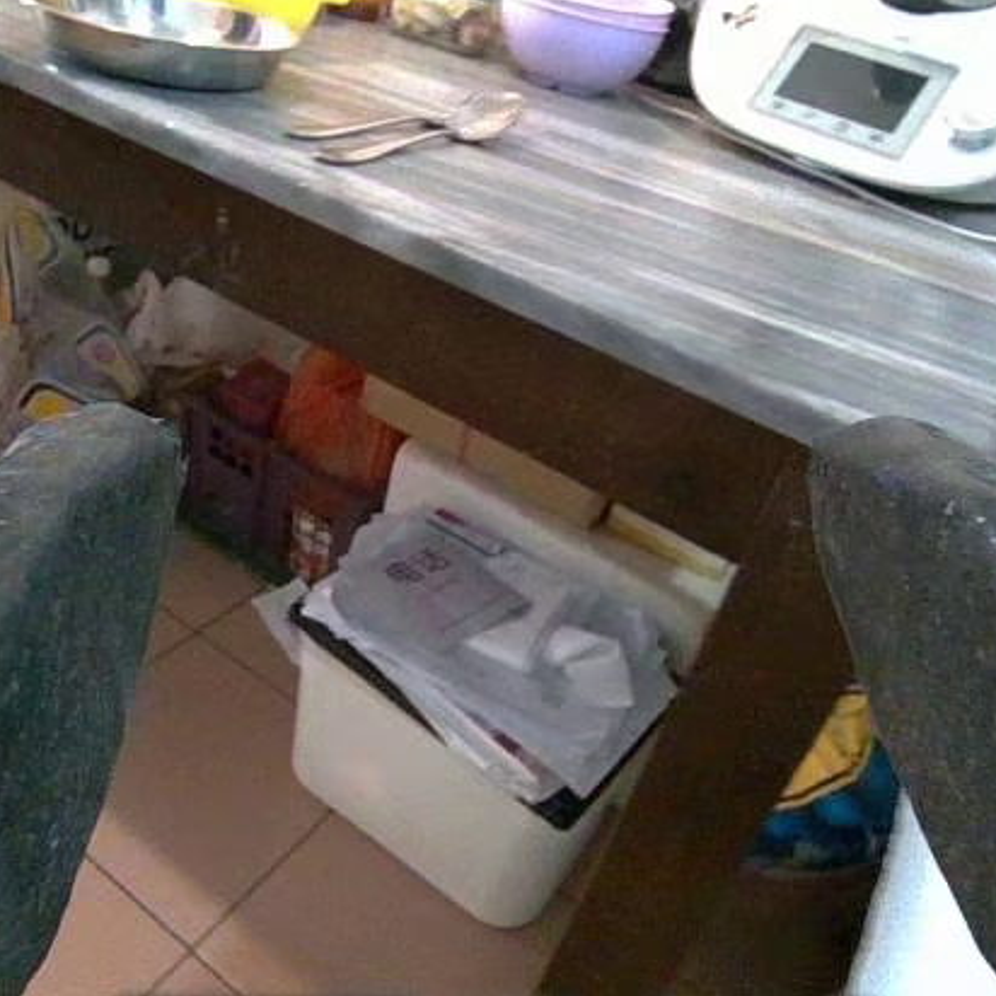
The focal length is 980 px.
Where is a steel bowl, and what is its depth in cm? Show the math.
Location: (206, 56)
Edges: (44, 19), (281, 56)
Size in pixels = √((281 - 44)² + (56 - 19)²) = 240 px
Real size ≈ 12.5 cm
Distance = focal length · real size / size in pixels = 980 · 12.5 / 240 = 51.0 cm
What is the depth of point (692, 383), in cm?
38.2
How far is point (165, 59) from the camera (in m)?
0.521
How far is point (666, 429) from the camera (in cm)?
41.6
